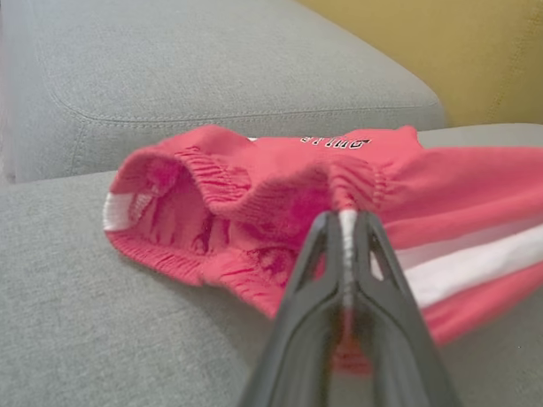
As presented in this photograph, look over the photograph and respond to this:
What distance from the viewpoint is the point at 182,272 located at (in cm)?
21.1

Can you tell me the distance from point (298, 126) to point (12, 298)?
38.0 centimetres

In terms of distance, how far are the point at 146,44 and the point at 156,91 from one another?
0.10 meters

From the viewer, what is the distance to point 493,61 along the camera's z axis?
2.058ft

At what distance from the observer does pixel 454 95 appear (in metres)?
0.69

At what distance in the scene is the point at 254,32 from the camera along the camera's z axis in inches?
24.70

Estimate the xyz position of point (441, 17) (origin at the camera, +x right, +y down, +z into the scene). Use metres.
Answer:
(0.287, -0.319, 0.692)

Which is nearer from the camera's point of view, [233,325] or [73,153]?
[233,325]

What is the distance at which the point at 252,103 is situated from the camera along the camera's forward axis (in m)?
0.50

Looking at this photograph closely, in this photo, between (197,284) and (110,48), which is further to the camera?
(110,48)

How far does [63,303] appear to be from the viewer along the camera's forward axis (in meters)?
0.20

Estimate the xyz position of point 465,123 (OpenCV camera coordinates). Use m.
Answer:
(0.327, -0.136, 0.689)

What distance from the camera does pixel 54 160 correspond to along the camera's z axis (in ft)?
1.49

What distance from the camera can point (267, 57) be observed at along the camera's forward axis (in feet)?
1.87

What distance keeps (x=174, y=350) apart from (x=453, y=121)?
2.153 ft

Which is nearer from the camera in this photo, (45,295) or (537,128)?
(45,295)

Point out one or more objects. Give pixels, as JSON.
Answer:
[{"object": "garment", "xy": [486, 194]}]

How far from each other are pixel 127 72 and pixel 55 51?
0.10m
